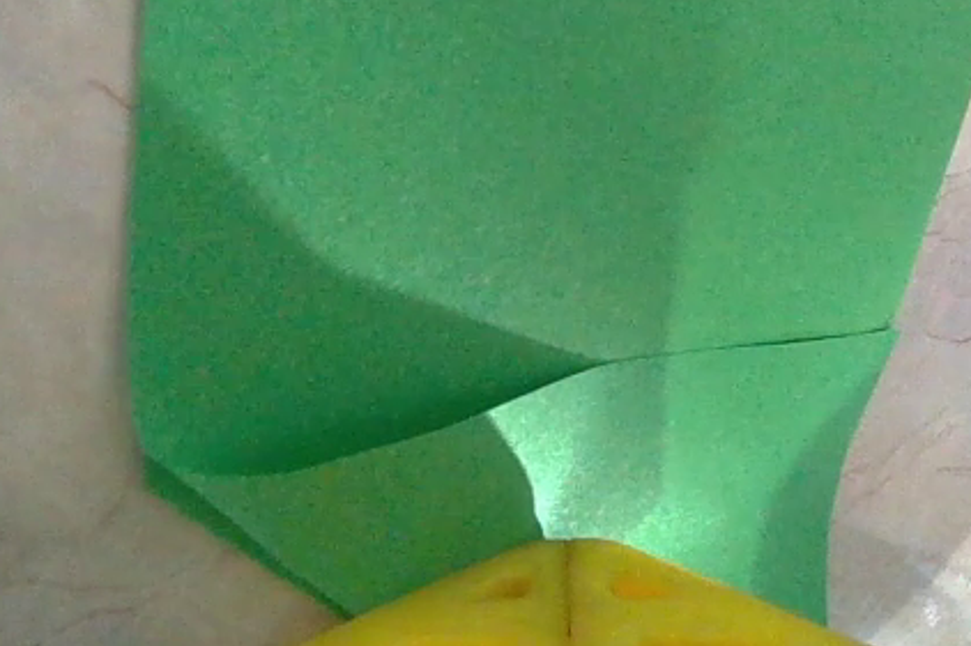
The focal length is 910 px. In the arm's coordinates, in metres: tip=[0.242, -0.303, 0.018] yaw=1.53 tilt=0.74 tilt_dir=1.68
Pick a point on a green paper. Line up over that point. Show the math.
Green paper: pixel (569, 14)
Where the gripper would land: (553, 579)
Error right in the picture ≈ 0.002 m
Error up in the picture ≈ 0.057 m
Picture right, in the arm's axes = (cos(yaw), sin(yaw)) = (cos(1.53), sin(1.53)) = (0.041, 0.999)
Picture up, in the arm's axes = (-sin(yaw), cos(yaw)) = (-0.999, 0.041)
Move = error right × picture right + error up × picture up = 0.002 × (0.041, 0.999) + 0.057 × (-0.999, 0.041) = (-0.057, 0.004) m
Goal = tip + move = (0.242, -0.303) + (-0.057, 0.004) = (0.185, -0.299) m
Distance to move = √((-0.057)² + 0.004²) = 0.057 m
Already lined up (within 0.02 m)? 0.057 ≥ 0.02, so no
